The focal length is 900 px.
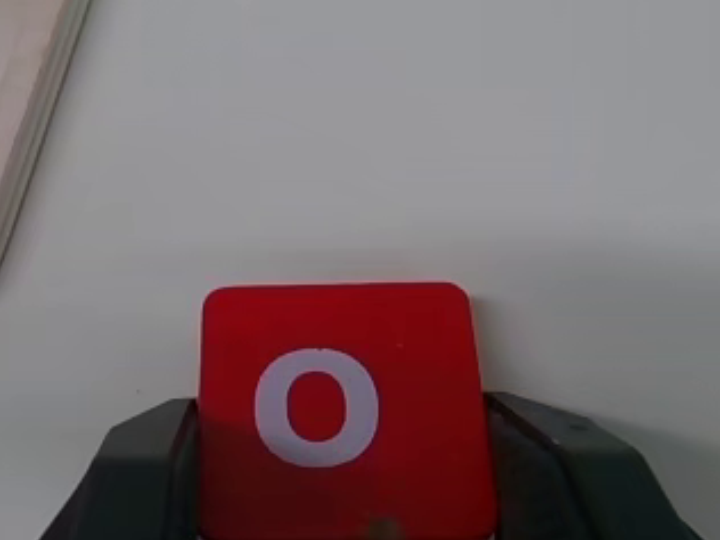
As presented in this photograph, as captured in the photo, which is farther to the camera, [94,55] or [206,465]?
[94,55]

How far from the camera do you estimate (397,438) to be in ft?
0.303

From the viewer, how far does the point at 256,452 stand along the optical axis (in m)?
0.091

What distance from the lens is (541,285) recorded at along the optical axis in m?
0.114

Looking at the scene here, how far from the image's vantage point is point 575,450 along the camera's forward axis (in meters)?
0.080

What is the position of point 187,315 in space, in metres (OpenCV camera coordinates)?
(-0.022, 0.006, 0.114)

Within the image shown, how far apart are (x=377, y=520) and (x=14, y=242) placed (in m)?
0.064

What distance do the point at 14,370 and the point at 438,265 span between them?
0.056 meters

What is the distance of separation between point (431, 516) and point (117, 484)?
0.032m

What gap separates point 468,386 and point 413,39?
0.052 metres

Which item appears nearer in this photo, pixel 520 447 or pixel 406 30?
pixel 520 447

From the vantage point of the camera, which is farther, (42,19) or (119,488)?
(42,19)

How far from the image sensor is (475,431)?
93 millimetres

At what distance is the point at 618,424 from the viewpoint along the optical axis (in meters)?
0.109

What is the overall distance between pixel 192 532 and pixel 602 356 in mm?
56

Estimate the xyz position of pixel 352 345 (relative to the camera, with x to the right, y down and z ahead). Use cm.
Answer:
(-0.1, 0.8, 9.6)

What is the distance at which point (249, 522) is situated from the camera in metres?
0.088

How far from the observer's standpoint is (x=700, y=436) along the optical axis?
107mm

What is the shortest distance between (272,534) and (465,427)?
23mm

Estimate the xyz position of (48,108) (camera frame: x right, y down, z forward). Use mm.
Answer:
(-43, -23, 123)

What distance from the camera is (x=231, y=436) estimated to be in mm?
92
